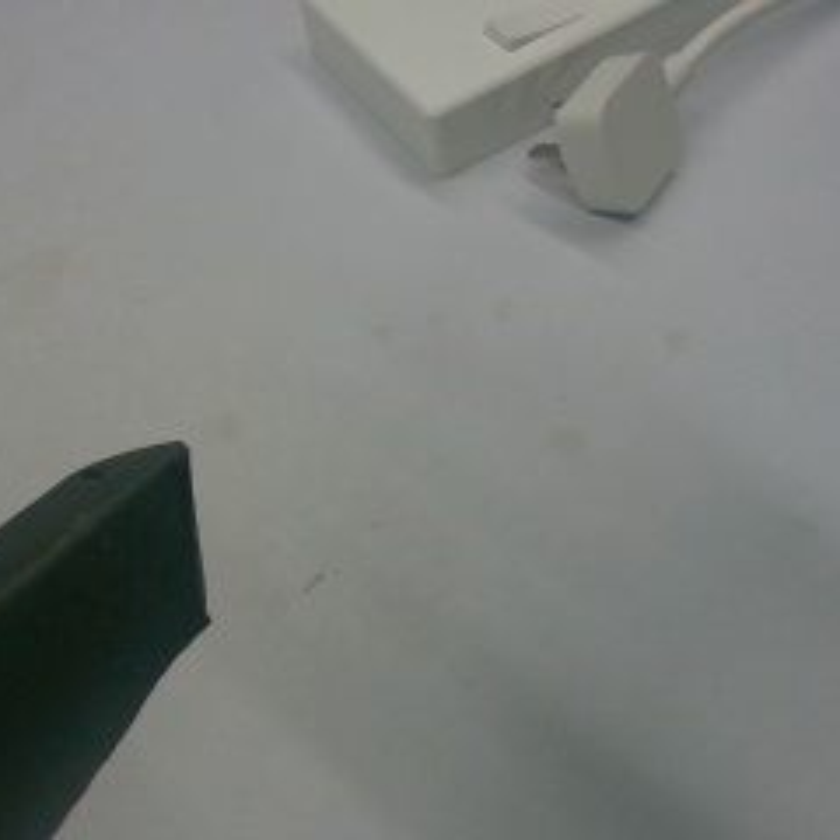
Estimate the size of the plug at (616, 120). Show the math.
True size: about 4.3 cm
Edge pixels: (616, 57), (616, 215)
Size in the image = 215 - 57 = 158 px
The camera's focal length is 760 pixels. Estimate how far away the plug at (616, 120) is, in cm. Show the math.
Distance from the camera = focal length * true size / size in the image = 760 * 4.3 / 158 = 20.7 cm
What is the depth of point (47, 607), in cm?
6.5
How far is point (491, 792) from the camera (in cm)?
15.3
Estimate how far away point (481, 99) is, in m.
0.225
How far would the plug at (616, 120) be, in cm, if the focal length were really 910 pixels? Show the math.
Distance from the camera = focal length * true size / size in the image = 910 * 4.3 / 158 = 24.8 cm
